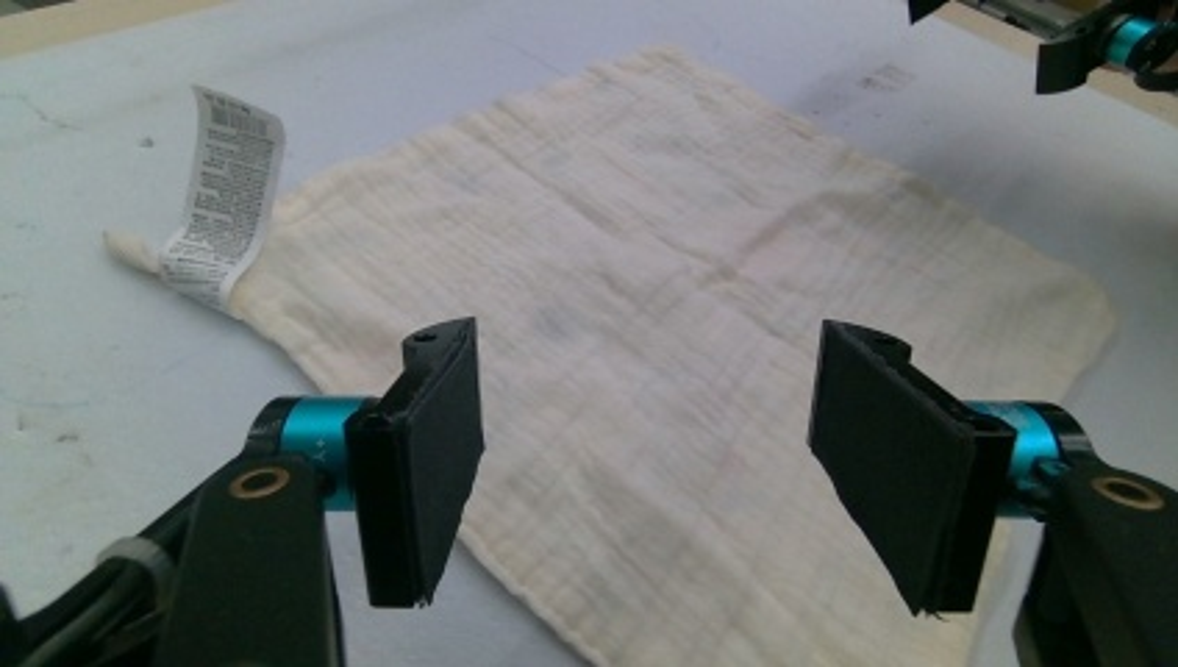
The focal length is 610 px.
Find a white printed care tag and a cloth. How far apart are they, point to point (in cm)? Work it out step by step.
White printed care tag: pixel (209, 251), depth ≈ 22.1 cm
Cloth: pixel (632, 215), depth ≈ 28.0 cm
Difference in the image plane ≈ 16.2 cm
Depth difference = 28.0 - 22.1 = 5.9 cm
Distance = sqrt(difference in the image plane^2 + depth difference^2) = sqrt(16.2^2 + 5.9^2) = 17.2 cm
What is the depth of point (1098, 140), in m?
0.398
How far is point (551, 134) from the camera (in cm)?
30.9
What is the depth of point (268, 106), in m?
0.288
